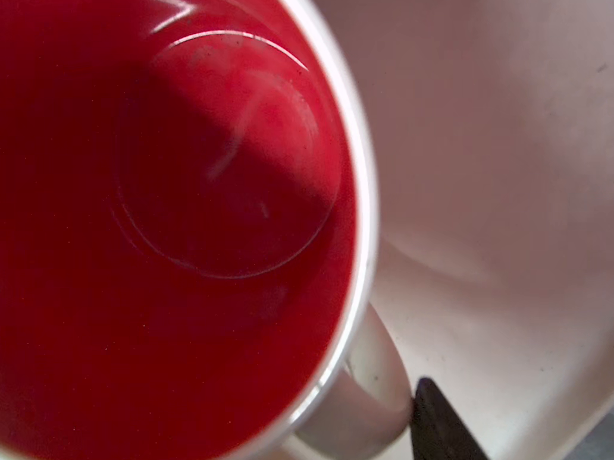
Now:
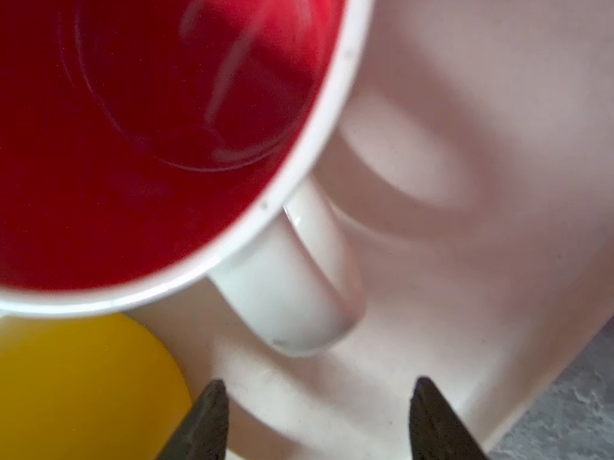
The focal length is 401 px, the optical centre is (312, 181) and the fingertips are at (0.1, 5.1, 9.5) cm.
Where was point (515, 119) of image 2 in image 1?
[499, 244]
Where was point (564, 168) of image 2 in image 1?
[545, 289]
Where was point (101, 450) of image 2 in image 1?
out of view
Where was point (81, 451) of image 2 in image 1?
out of view
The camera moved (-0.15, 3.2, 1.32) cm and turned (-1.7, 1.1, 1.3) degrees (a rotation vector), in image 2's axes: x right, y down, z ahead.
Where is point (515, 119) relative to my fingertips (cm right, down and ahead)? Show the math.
Same point in image 1: (499, 244)
Lens distortion: small, but non-square pixels can throw off triangulation
Depth by eye ≈ 12.3 cm
Right of the camera = (x − centre x) × depth ÷ focal length = (515 − 312) × 12.3 ÷ 401 = 6.2 cm
Down from the camera = (y − centre y) × depth ÷ focal length = (119 − 181) × 12.3 ÷ 401 = -1.9 cm
From the fingertips = (right, down, depth) − fingertips = (6.2, -1.9, 12.3) − (0.1, 5.1, 9.5) = (6.1, -7.0, 2.8) cm
Would the fingertips close on that exact spot? no
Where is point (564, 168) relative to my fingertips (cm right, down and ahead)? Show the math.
Same point in image 1: (545, 289)
Lens distortion: small, but non-square pixels can throw off triangulation
Depth by eye ≈ 12.4 cm
Right of the camera = (x − centre x) × depth ÷ focal length = (564 − 312) × 12.4 ÷ 401 = 7.8 cm
Down from the camera = (y − centre y) × depth ÷ focal length = (168 − 181) × 12.4 ÷ 401 = -0.4 cm
From the fingertips = (right, down, depth) − fingertips = (7.8, -0.4, 12.4) − (0.1, 5.1, 9.5) = (7.7, -5.5, 2.9) cm
Would the fingertips close on that exact spot? no
